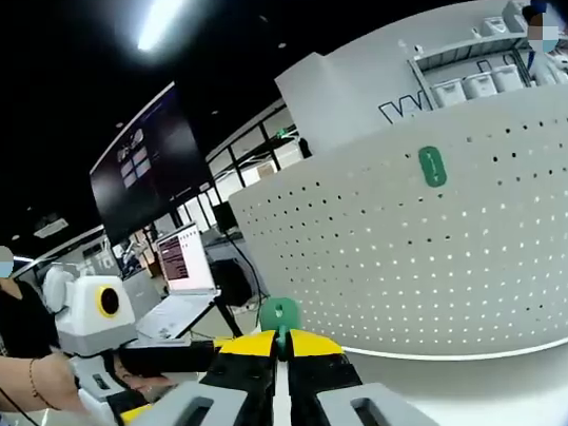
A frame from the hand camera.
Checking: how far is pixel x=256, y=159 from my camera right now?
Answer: roughly 4364 mm
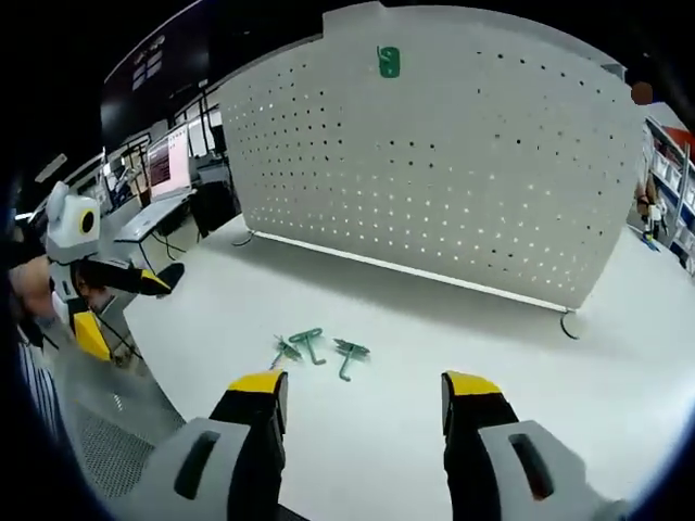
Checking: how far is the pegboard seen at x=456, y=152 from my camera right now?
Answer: roughly 230 mm
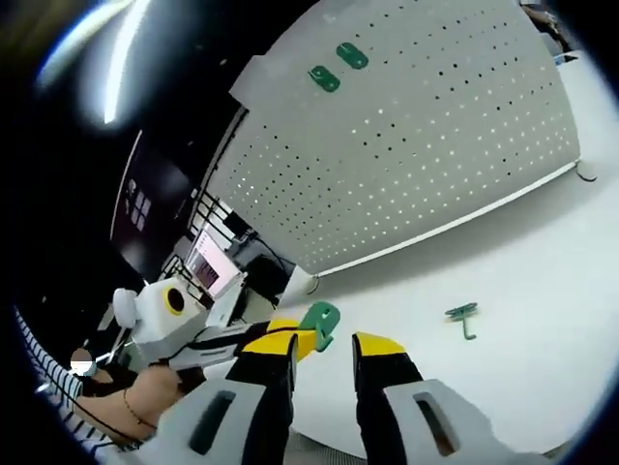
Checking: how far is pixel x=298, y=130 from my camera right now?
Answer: roughly 284 mm
